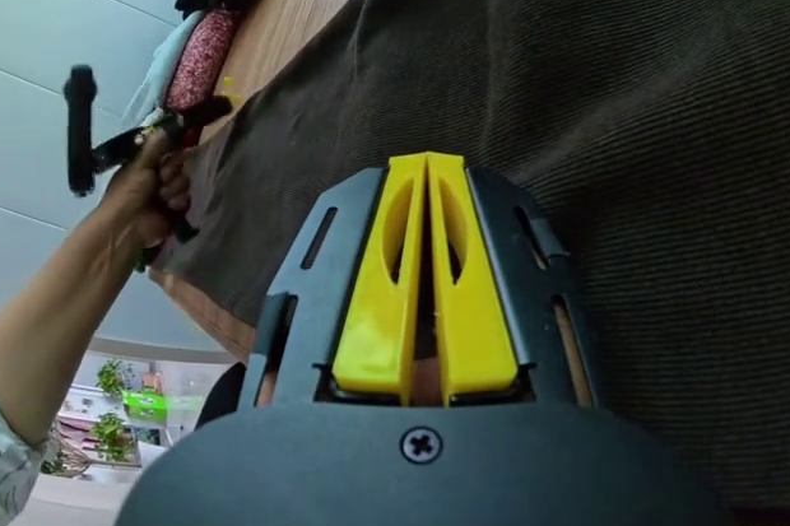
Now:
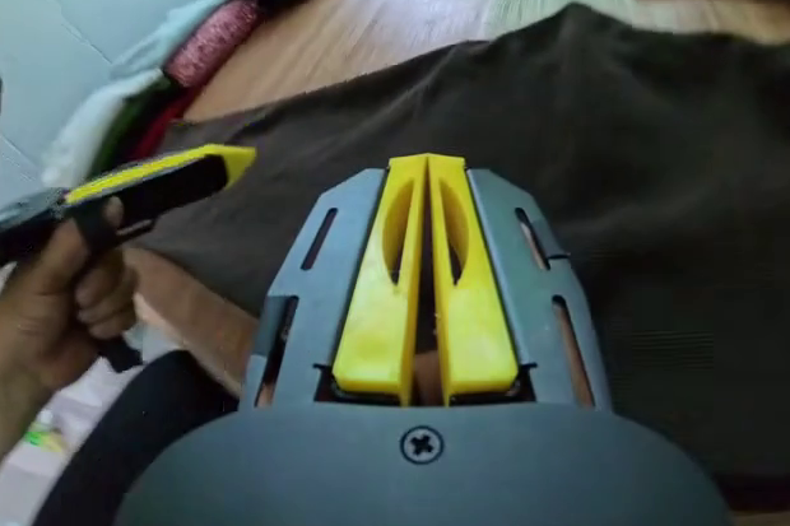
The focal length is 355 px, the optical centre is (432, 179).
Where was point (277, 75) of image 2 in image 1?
[254, 72]
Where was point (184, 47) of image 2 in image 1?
[175, 78]
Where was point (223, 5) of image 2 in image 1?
[198, 24]
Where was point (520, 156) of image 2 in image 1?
[458, 77]
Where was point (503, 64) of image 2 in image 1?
out of view
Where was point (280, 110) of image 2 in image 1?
[256, 107]
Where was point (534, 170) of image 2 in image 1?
[475, 89]
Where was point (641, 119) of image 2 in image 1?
out of view
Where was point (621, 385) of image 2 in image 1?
[611, 365]
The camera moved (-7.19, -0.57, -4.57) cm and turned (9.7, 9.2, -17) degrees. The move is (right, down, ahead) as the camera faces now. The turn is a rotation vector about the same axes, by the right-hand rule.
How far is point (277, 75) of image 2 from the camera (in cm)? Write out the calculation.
Match in image 1: (254, 72)
Lens distortion: too large to triangulate
Depth by eye ≈ 62.3 cm
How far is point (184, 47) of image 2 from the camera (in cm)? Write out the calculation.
Match in image 1: (175, 78)
Lens distortion: too large to triangulate
Depth by eye ≈ 82.8 cm
